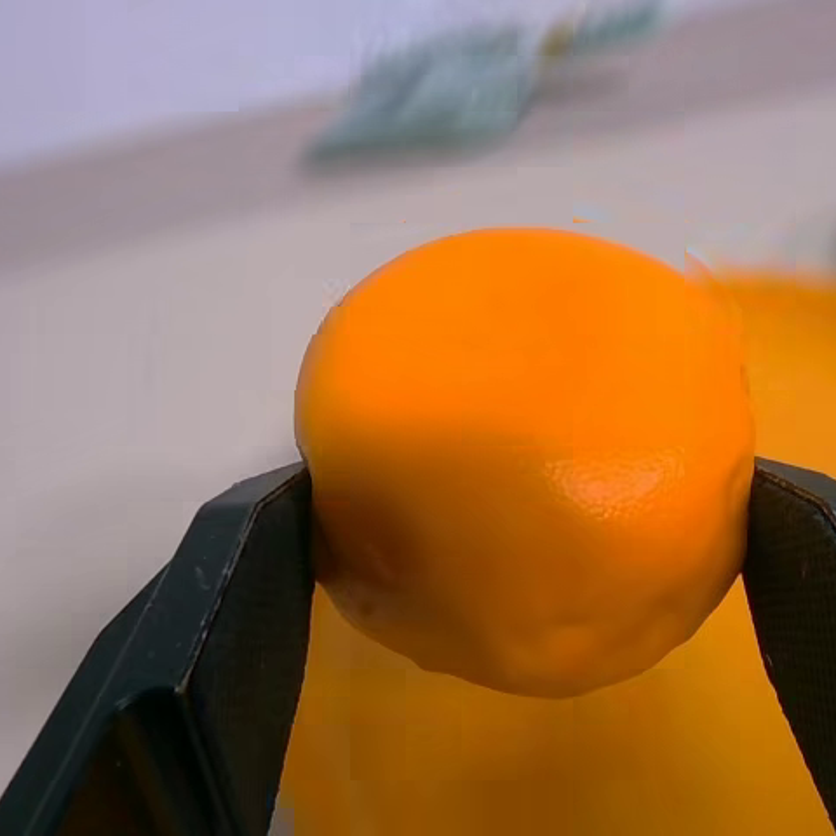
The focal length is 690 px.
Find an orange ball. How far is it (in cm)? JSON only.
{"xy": [525, 434], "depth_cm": 7.8}
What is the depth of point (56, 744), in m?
0.06
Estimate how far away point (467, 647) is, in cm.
8.3
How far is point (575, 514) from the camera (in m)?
0.08
